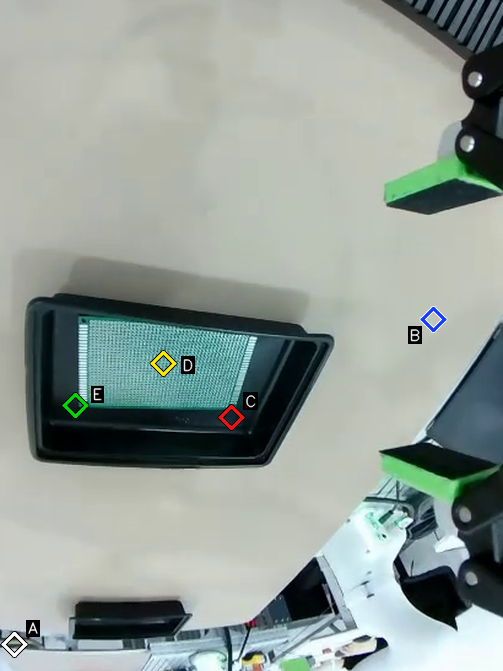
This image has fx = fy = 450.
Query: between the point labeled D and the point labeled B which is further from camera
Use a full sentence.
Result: Of the point labeled D and the point labeled B, the one sitting further away is the point labeled B.
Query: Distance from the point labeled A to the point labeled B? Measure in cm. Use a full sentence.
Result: A straight line from the point labeled B to the point labeled A would be 170 centimetres long.
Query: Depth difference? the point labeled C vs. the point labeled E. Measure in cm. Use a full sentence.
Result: The depth of the point labeled C exceeds that of the point labeled E by 5 centimetres.
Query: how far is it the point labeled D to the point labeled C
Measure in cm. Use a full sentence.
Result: The estimated distance from the point labeled C to the point labeled D is 8 centimetres.
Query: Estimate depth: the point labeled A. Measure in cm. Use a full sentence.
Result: The z-distance from the camera to the point labeled A is 114 centimetres.
